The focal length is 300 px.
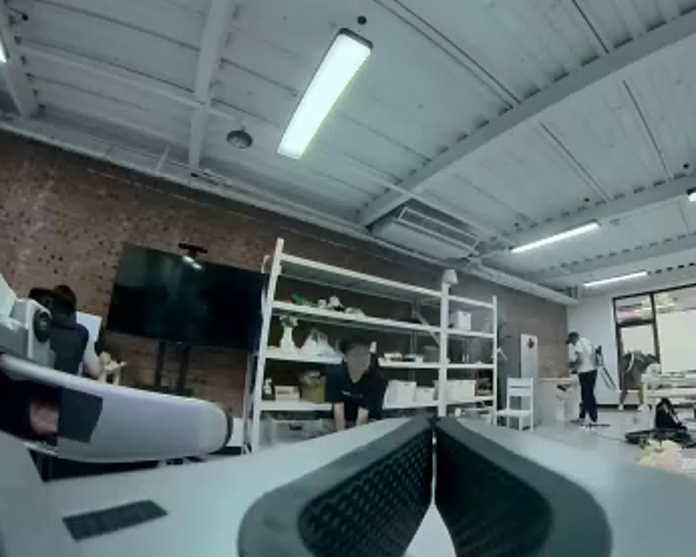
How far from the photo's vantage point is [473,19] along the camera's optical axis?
4.372ft

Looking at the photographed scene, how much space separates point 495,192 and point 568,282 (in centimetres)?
328.6

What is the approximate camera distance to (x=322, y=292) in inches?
139.70

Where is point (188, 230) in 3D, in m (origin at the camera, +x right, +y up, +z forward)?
(-1.631, 0.467, 3.067)

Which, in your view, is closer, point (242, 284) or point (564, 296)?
point (242, 284)

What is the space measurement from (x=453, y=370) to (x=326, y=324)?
1860 mm

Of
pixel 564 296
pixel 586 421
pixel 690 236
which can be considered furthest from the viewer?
pixel 564 296

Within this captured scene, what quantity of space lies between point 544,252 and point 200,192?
4.885 m

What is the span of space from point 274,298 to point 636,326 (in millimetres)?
6182

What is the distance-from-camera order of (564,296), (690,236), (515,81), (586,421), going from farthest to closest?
(564,296), (586,421), (690,236), (515,81)

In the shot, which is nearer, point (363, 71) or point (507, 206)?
point (363, 71)

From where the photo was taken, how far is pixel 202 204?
10.394 feet

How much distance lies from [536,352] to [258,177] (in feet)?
15.685

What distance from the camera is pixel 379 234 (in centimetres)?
382.2

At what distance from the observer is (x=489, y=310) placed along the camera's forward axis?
4.206 m

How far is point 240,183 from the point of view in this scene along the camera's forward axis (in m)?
3.284

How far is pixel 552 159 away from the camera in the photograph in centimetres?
227.6

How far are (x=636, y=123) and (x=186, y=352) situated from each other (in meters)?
4.316

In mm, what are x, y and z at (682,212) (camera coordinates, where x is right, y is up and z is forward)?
(4121, 849, 2259)

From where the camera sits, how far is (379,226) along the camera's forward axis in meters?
3.755

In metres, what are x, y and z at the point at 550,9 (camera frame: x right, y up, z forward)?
(1.023, 1.561, 1.091)

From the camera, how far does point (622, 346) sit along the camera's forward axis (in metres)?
4.204

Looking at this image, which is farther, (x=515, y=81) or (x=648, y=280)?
(x=648, y=280)
